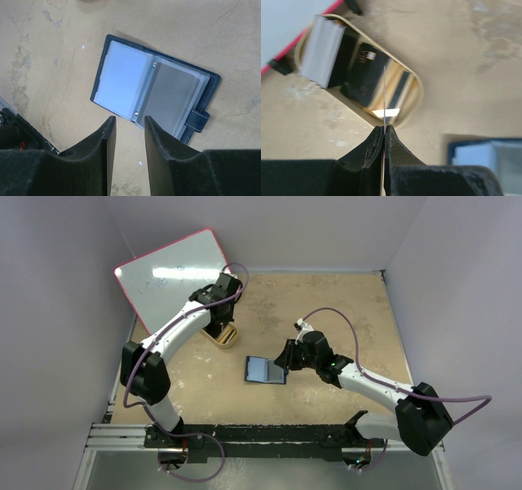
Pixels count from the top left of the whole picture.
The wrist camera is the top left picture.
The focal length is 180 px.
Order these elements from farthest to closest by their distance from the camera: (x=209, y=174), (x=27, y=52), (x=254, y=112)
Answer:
1. (x=27, y=52)
2. (x=254, y=112)
3. (x=209, y=174)

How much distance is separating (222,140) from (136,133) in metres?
0.11

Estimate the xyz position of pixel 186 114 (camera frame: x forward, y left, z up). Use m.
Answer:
(0.195, -0.062, -0.018)

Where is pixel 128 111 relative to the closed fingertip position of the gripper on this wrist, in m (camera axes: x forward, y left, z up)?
(0.096, 0.002, -0.001)

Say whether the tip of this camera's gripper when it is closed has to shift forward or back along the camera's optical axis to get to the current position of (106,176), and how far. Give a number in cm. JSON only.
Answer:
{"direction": "back", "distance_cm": 5.8}

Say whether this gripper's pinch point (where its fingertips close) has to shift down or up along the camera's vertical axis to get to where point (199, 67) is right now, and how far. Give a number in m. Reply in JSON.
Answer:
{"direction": "up", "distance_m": 0.051}

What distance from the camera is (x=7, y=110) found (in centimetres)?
49.4

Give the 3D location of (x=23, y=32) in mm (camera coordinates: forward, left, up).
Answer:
(418, 253, 154)

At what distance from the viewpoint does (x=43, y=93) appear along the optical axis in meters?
0.39

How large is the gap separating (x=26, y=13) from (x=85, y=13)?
200 millimetres

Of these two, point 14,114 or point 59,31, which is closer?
point 59,31

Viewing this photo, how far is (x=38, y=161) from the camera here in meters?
0.03

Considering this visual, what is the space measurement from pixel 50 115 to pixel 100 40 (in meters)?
0.20

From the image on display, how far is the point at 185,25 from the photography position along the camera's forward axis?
0.20 metres

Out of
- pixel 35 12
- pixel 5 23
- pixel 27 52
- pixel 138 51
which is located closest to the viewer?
pixel 138 51

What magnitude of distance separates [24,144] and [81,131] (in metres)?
0.21

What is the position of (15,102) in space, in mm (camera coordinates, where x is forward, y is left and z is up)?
(478, 314, -11)

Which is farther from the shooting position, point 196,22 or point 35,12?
point 35,12

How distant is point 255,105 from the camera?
0.17 meters

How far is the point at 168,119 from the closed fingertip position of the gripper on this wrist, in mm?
75

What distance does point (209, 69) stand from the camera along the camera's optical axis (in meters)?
0.19

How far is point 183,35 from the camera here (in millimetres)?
206

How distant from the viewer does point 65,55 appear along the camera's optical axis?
0.34 meters

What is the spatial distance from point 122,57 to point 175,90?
86mm

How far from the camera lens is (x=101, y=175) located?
76 millimetres

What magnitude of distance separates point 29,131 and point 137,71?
0.35m

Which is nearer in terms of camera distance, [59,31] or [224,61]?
[224,61]
